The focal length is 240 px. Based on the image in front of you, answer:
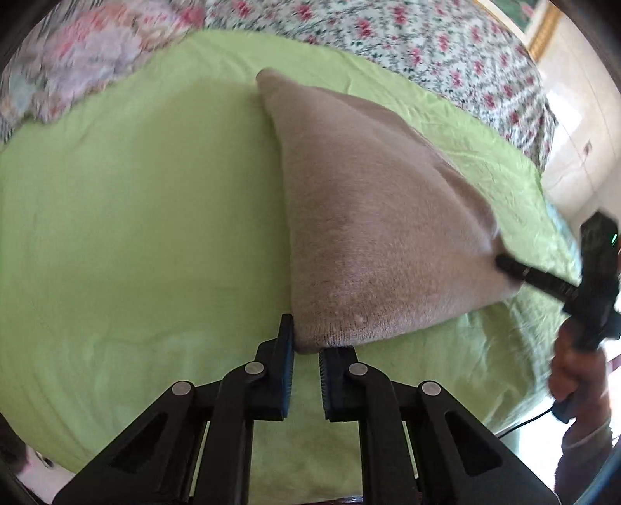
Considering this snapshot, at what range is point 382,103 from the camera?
0.379 metres

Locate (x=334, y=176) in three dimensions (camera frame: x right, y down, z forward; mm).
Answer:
(15, -48, 130)

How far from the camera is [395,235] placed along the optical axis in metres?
0.129

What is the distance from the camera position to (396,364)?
5.79 inches

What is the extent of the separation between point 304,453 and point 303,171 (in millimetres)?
167

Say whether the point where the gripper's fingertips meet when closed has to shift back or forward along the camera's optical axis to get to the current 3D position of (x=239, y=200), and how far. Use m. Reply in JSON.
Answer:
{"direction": "forward", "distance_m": 0.051}

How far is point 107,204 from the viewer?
143 millimetres

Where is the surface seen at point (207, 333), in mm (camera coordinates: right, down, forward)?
(-58, 41, 126)

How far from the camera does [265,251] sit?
6.47 inches

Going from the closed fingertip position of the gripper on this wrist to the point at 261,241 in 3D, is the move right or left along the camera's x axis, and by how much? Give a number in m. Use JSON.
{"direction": "left", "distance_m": 0.032}

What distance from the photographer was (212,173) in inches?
7.45

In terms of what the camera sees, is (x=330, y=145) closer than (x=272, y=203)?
Yes

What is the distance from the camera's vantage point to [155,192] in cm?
16.2

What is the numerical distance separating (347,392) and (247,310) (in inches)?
3.44

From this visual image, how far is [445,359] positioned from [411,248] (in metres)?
0.108

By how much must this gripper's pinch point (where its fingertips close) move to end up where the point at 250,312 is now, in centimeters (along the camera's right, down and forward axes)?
(-3.4, -0.4, 0.9)

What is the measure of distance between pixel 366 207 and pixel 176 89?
1.108 ft

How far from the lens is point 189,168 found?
0.185m

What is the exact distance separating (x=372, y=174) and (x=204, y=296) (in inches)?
5.04

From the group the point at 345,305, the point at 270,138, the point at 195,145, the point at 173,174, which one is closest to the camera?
the point at 345,305

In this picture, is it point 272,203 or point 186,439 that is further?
point 272,203

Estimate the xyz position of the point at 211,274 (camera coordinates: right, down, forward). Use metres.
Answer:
(-0.061, 0.008, 0.145)

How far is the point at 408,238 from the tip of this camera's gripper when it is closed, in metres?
0.077

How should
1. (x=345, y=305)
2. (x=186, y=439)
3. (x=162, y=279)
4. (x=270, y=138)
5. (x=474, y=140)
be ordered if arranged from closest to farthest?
(x=186, y=439), (x=345, y=305), (x=162, y=279), (x=270, y=138), (x=474, y=140)

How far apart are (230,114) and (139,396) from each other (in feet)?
0.971

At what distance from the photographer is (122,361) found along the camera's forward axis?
100 millimetres
